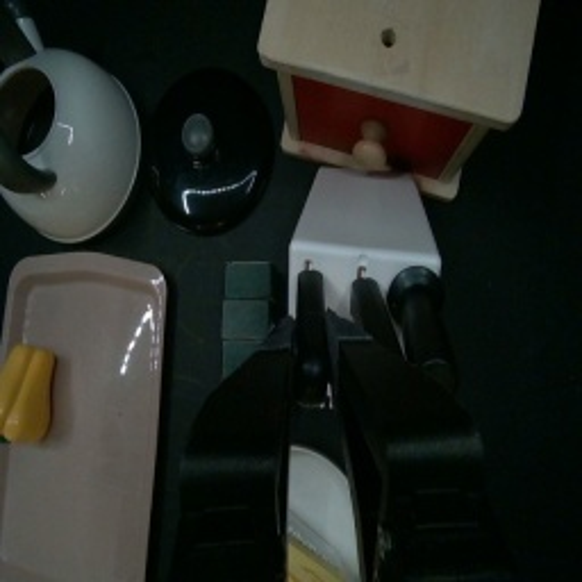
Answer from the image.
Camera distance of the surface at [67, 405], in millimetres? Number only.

302

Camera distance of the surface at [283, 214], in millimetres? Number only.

305

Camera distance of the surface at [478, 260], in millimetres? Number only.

288

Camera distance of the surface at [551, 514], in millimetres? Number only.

264

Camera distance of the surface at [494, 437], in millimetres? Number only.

273

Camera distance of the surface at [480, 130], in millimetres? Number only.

220

